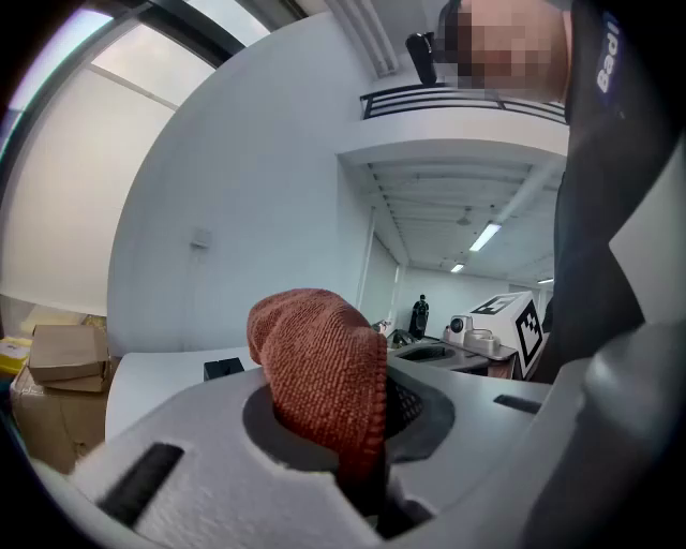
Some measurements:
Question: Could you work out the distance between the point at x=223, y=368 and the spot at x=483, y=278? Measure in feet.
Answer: About 19.7 ft.

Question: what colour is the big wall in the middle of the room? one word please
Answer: white

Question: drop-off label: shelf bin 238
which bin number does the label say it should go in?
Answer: bin 238

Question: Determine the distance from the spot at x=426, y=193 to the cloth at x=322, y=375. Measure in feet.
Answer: About 7.8 ft.

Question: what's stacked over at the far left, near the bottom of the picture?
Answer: those are cardboard boxes.

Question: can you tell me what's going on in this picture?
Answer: a fisheye view of a bright white room with a reddish-brown knitted cloth bunched up in front of the camera, a person in dark clothes on the right and a balcony with a railing above.

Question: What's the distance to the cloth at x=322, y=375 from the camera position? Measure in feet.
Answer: About 0.2 ft.

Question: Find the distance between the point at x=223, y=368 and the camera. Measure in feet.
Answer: About 1.2 ft.

